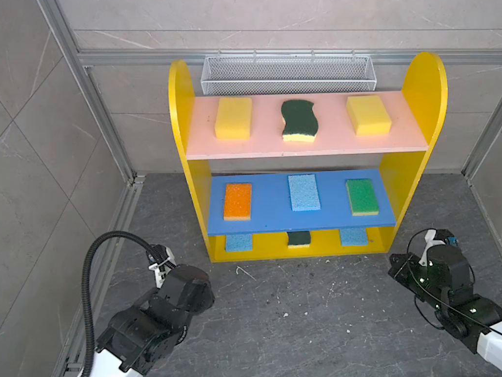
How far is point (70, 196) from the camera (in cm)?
94.1
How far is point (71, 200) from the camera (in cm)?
94.1
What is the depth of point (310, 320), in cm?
90.3
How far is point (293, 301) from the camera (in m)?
0.936
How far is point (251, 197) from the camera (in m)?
0.968
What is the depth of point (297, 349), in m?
0.857
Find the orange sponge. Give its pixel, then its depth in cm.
(237, 197), 95.6 cm
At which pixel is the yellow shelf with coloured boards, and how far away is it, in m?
(313, 175), 1.006 m
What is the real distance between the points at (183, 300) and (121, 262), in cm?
55.9
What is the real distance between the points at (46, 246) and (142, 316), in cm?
49.3
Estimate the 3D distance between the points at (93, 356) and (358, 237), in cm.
74.1
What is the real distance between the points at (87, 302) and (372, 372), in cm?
63.6
